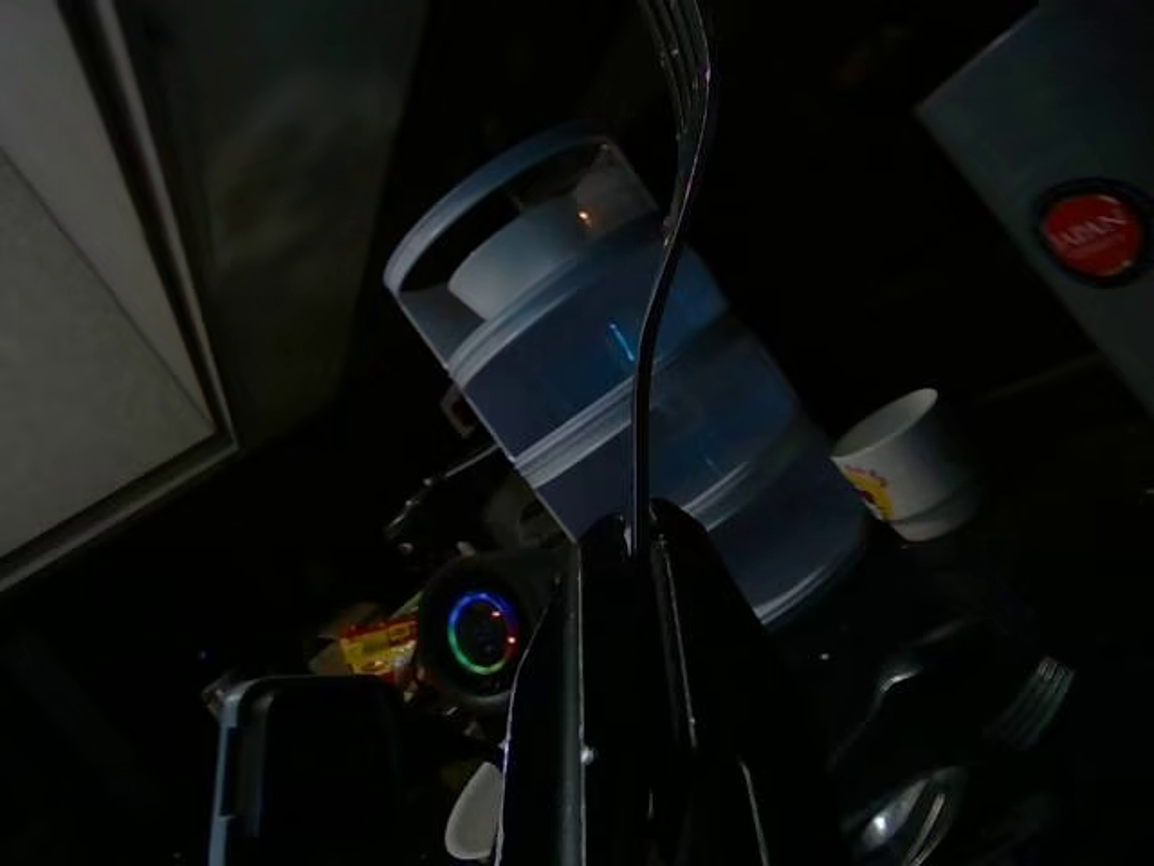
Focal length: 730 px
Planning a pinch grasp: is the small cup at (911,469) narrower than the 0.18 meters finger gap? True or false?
True.

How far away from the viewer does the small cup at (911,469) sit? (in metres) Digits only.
0.48

